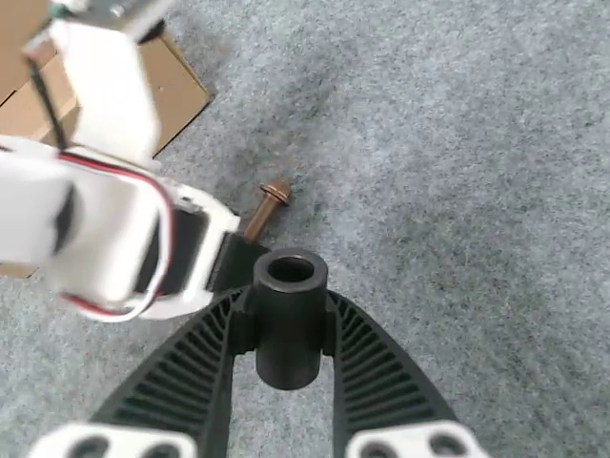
> From this vantage point, how far off is point <115, 216> (mm)?
135 millimeters.
> From the camera's point of view, is the black sleeve @ <288, 329> or point <426, 69> farther away?
Point <426, 69>.
> Camera-to-point <15, 195> range (mm)?
110 millimeters.
